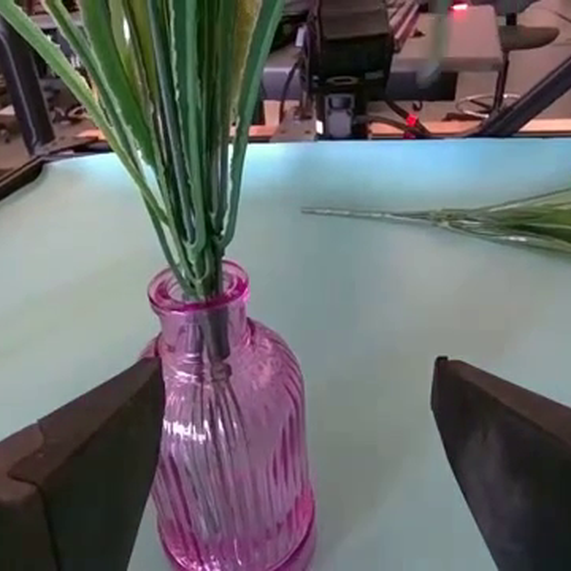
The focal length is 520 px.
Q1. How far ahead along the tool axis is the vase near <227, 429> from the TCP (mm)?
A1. Approx. 35 millimeters.

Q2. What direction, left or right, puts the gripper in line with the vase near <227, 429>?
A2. The answer is left.

